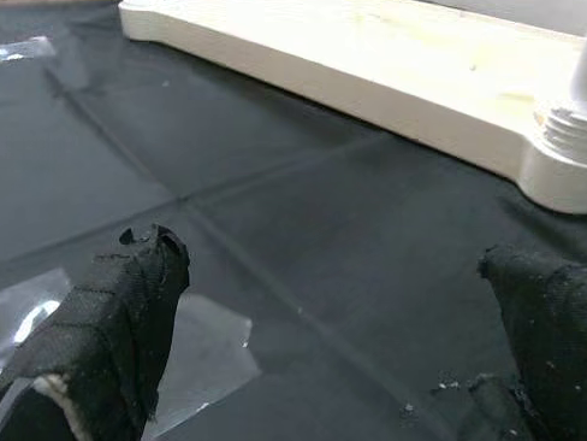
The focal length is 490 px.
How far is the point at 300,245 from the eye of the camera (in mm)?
226

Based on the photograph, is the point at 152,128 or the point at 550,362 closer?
the point at 550,362

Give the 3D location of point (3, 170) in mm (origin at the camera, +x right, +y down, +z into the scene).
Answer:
(-153, -26, 261)

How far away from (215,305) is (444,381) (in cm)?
8.7

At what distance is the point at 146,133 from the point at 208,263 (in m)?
0.130

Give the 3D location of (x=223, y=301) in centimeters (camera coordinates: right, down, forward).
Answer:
(-2.7, 3.1, 19.4)

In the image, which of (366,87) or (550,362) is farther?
(366,87)

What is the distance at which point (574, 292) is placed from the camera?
76mm

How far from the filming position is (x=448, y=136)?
11.91 inches

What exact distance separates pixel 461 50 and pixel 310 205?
29.6cm

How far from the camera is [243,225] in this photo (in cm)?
23.5

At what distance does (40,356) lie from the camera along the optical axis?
62mm

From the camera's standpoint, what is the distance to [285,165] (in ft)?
0.931

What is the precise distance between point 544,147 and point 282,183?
13.9cm

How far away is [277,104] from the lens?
354mm

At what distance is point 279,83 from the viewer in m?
0.374

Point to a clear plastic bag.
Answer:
[207, 341]

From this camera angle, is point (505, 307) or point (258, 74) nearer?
point (505, 307)
